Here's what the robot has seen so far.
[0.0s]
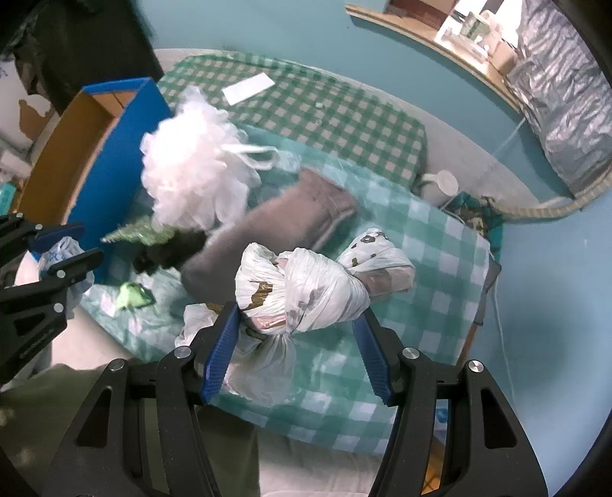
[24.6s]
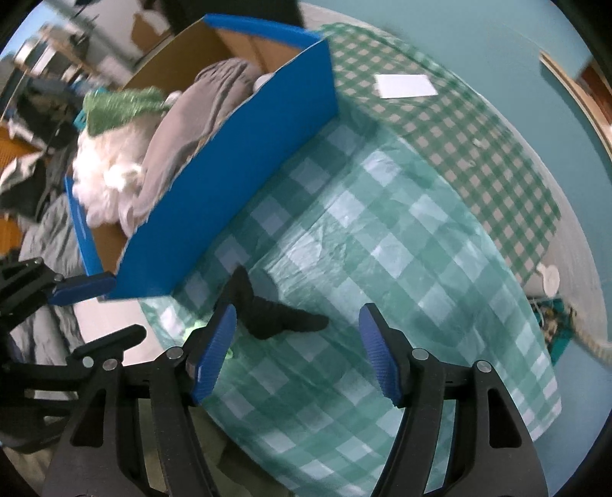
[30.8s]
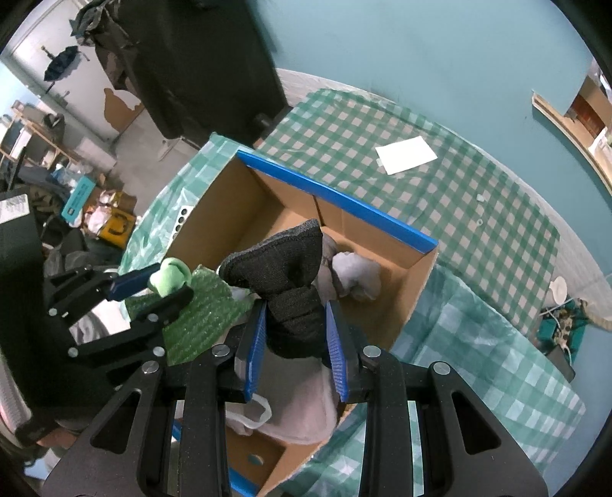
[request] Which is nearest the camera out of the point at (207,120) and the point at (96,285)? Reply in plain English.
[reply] When the point at (207,120) and the point at (96,285) are compared by distance to the camera, the closer is the point at (96,285).
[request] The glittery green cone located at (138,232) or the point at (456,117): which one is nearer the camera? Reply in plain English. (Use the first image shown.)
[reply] Comparing how far the glittery green cone located at (138,232) and the point at (456,117) are from the camera, the nearer is the glittery green cone located at (138,232).
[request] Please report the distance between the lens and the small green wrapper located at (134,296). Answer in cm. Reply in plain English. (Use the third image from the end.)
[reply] The camera is separated from the small green wrapper located at (134,296) by 25.5 cm.
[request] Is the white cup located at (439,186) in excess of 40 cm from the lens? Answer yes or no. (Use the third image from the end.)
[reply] Yes
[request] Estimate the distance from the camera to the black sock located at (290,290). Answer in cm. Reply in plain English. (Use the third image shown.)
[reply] From where the picture was taken, the black sock located at (290,290) is about 12.2 cm away.
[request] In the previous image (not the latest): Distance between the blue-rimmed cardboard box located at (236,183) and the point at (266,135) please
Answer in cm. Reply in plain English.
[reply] The distance from the blue-rimmed cardboard box located at (236,183) to the point at (266,135) is 5.2 cm.
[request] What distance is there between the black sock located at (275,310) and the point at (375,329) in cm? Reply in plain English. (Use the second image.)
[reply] The black sock located at (275,310) and the point at (375,329) are 12.6 cm apart.
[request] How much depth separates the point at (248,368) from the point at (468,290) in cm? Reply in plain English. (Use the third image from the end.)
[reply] The point at (468,290) is more remote from the camera than the point at (248,368) by 19.3 cm.
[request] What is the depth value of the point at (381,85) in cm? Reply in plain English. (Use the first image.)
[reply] Looking through the camera, the point at (381,85) is about 67.0 cm away.
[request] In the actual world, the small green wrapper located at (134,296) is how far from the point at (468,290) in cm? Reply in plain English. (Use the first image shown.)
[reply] The distance of the small green wrapper located at (134,296) from the point at (468,290) is about 48.9 cm.
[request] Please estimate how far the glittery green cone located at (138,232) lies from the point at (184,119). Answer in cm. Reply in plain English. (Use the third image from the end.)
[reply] The direct distance between the glittery green cone located at (138,232) and the point at (184,119) works out to 14.4 cm.
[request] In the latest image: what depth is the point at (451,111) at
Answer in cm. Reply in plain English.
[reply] Seen from the camera, the point at (451,111) lies at a depth of 53.6 cm.
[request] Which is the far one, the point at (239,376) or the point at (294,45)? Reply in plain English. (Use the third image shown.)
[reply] Between the point at (239,376) and the point at (294,45), the greater distance from the camera belongs to the point at (294,45).
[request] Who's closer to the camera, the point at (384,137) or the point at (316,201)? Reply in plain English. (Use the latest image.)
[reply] Looking at the point at (384,137) and the point at (316,201), what sits nearer the lens is the point at (316,201).
